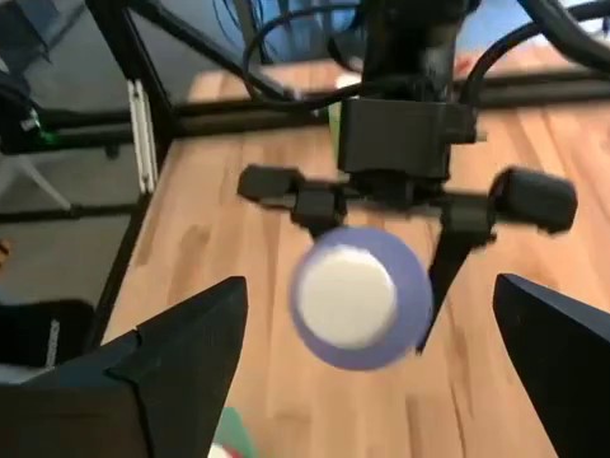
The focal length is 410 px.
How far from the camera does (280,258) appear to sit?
1.642 feet

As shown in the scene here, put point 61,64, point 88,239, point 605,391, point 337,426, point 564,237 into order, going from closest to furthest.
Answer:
point 605,391 → point 337,426 → point 564,237 → point 88,239 → point 61,64

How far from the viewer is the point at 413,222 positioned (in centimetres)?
50.0

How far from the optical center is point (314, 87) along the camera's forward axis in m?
0.713

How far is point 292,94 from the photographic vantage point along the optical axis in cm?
61.1

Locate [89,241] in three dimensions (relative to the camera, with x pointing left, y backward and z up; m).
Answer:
(0.858, -1.734, -0.048)

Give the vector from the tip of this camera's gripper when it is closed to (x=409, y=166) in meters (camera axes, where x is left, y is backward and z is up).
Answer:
(-0.025, -0.068, 0.045)

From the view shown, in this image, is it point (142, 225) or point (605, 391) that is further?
point (142, 225)

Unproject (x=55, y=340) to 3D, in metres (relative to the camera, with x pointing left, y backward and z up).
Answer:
(0.439, -0.771, -0.197)

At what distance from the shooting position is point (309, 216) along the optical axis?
0.770ft

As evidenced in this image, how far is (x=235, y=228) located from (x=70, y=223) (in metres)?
1.562

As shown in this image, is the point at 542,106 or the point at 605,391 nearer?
the point at 605,391

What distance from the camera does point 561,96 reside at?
58.6cm

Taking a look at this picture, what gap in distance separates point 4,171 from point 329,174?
1.854 m

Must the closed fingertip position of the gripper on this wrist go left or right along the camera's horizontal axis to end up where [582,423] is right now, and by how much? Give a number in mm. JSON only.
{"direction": "right", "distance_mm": 31}

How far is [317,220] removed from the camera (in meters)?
0.234

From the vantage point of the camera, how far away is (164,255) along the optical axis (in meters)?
0.533

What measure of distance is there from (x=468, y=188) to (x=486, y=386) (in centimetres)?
25.3

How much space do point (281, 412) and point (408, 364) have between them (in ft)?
0.422

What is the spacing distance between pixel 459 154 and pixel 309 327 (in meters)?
0.512

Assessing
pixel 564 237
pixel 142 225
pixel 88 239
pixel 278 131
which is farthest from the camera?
pixel 88 239

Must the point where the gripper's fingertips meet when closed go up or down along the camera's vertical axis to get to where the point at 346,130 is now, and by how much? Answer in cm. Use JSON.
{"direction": "up", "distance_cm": 6.1}

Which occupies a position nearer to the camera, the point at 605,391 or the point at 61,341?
the point at 605,391

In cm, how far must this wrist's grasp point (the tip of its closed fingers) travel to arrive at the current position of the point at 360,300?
0.7

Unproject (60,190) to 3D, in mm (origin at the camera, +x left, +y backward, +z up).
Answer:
(1096, -1957, 176)

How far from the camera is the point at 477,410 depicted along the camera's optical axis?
35.9 centimetres

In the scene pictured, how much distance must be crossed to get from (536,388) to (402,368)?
0.327 metres
